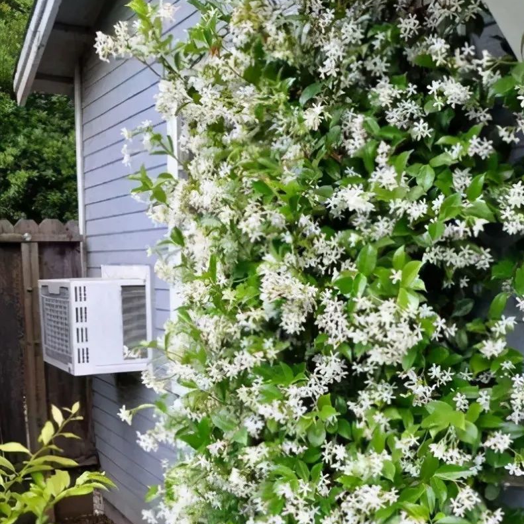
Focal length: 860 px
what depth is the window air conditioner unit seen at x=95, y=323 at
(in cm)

324.4 cm.

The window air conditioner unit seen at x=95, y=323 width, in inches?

16.5 in.

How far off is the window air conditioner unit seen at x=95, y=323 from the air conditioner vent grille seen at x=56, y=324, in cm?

31.7 cm.

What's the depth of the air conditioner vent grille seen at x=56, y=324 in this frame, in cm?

347.3 cm.

